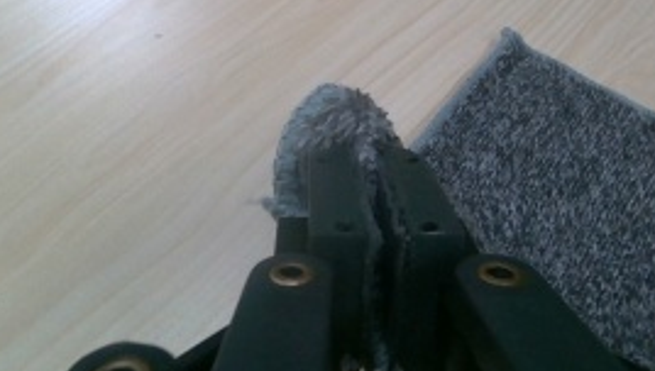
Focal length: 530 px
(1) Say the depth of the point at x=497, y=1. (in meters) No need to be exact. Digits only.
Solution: 0.32
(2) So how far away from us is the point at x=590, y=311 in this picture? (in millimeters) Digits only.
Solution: 223
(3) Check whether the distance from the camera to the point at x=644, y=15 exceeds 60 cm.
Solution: No.
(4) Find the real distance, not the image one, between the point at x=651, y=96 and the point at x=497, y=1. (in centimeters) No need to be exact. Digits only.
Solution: 10
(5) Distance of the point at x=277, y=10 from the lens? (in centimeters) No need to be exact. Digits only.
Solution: 31
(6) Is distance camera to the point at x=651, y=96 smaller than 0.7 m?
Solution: Yes.
